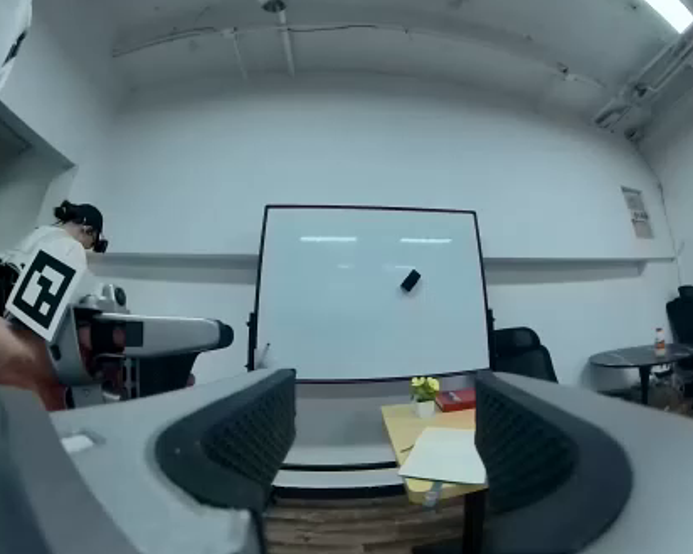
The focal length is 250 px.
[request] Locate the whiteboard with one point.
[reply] column 372, row 290
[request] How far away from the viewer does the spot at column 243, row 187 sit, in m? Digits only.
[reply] 1.60
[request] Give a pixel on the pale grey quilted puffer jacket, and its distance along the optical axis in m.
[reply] not in this picture
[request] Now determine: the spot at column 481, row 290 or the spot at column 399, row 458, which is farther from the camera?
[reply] spot at column 481, row 290
